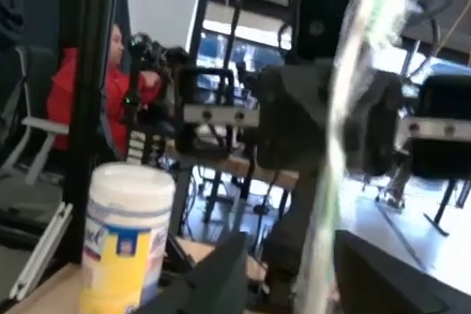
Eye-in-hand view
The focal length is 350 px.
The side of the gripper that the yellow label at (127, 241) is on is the left.
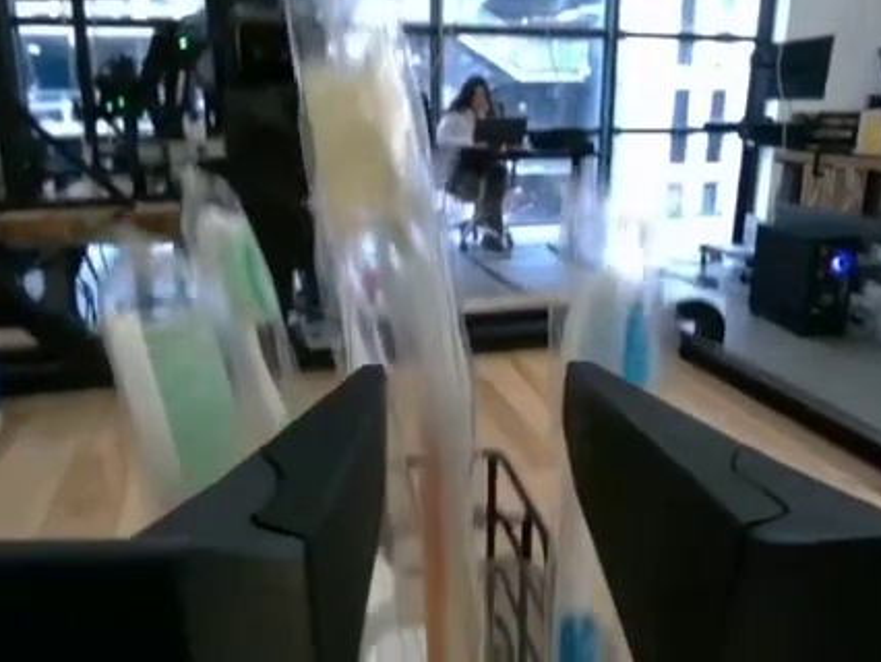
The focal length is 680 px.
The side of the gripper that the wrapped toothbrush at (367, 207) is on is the left.
